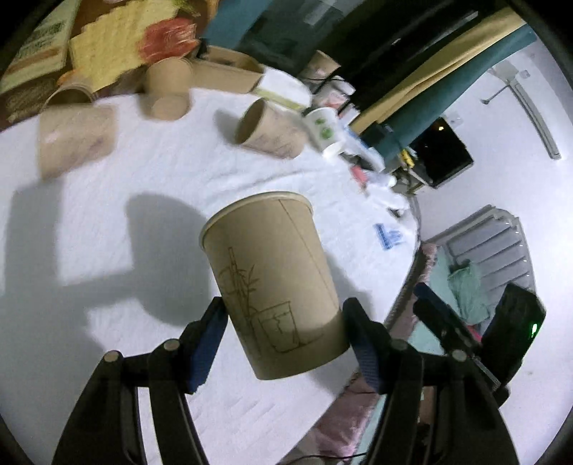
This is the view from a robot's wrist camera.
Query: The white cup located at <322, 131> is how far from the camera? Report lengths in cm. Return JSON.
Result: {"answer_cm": 36.9}
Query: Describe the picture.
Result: A black gripper holds a tan cup with line drawings on it above a white table, with more cups and clutter in the background.
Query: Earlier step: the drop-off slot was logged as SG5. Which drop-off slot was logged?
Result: The drop-off slot was logged as SG5.
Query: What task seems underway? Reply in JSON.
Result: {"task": "picking up or moving a cup"}
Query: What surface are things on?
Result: A white tabletop
